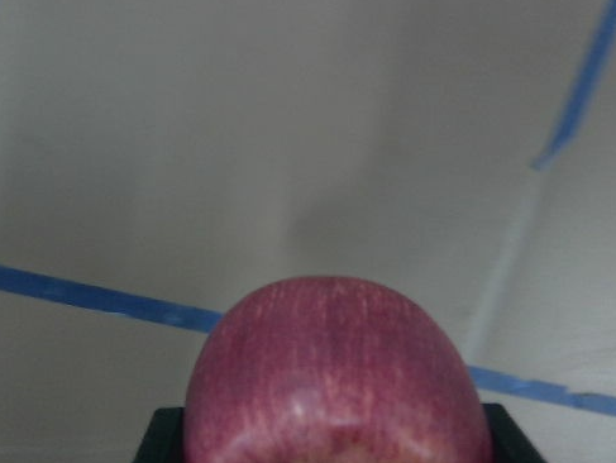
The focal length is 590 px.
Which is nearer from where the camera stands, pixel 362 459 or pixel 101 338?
pixel 362 459

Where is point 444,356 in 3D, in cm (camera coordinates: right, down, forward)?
(3.0, 2.8, 13.2)

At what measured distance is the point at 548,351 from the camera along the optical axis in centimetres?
24.7

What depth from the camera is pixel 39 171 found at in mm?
194

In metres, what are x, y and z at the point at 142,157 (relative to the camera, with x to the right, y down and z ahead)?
(-0.058, -0.026, 0.200)

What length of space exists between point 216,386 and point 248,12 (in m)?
0.131

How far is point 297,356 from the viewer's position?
0.117 metres

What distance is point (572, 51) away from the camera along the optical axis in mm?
223

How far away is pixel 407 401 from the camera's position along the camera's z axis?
11.9 centimetres

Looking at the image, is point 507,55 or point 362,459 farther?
point 507,55

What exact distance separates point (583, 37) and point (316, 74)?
0.103 meters

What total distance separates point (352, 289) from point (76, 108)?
11.9cm

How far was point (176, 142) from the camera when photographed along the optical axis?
0.662 ft

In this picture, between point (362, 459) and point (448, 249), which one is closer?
point (362, 459)

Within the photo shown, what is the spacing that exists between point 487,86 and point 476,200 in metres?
0.043

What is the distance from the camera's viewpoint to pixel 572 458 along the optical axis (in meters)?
0.259

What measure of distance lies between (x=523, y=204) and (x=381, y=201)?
0.058m

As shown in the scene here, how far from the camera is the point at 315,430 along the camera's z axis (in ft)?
0.375

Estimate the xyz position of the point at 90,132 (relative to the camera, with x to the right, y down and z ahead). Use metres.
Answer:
(-0.074, -0.034, 0.195)

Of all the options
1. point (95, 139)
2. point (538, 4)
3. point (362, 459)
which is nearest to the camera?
point (362, 459)

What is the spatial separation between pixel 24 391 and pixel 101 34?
0.419ft

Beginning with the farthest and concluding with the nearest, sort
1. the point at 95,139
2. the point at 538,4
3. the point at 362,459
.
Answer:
the point at 538,4 > the point at 95,139 > the point at 362,459

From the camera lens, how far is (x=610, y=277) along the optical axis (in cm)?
24.7
